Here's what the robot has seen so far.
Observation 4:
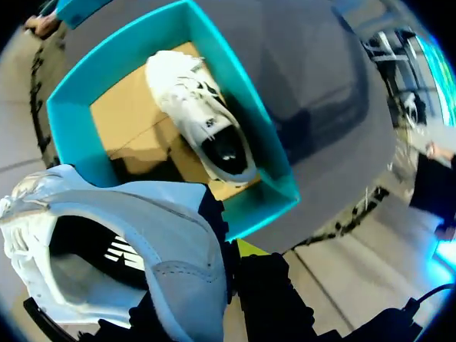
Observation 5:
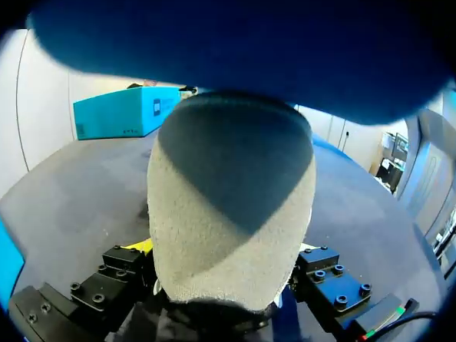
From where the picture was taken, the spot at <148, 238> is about 13.2 centimetres away.
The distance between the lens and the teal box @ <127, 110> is 35.7 centimetres.
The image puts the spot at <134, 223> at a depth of 14.4 centimetres.
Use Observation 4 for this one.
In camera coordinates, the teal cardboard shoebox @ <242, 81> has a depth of 18.1 centimetres.
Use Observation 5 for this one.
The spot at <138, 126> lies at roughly 38.3 centimetres from the camera.
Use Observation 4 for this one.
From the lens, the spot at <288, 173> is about 20.6 centimetres away.
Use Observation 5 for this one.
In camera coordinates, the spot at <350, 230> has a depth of 15.6 centimetres.
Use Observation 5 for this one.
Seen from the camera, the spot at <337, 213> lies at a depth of 18.6 centimetres.
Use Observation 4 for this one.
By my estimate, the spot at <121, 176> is 30.2 centimetres from the camera.
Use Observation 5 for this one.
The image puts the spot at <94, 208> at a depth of 14.7 centimetres.
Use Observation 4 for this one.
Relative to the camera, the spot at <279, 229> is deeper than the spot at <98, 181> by 15.8 centimetres.
